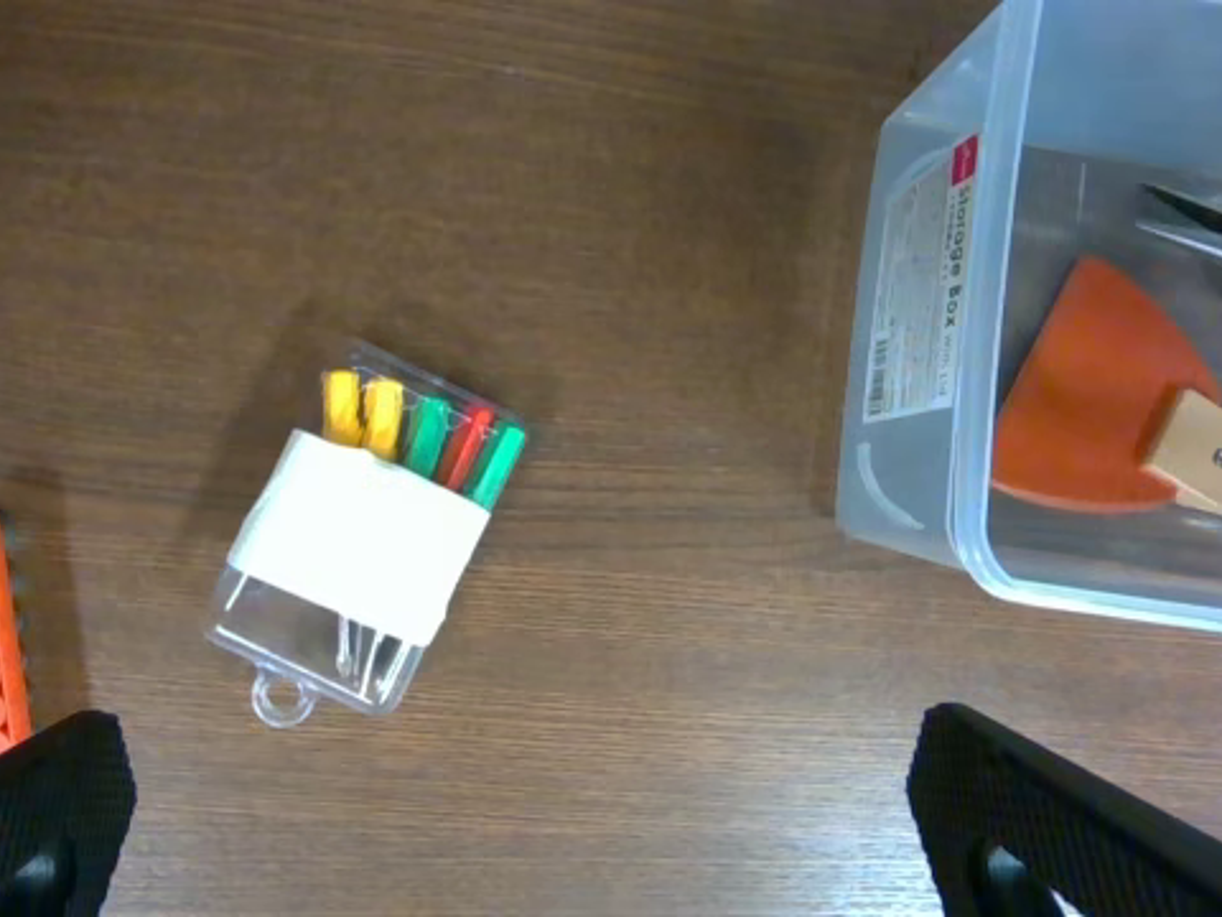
To get the container @ 367,518 over to the orange scraper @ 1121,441, would it have to go right or left in the image?
Right.
Is the container @ 367,518 slimmer than 0.1 m?
Yes.
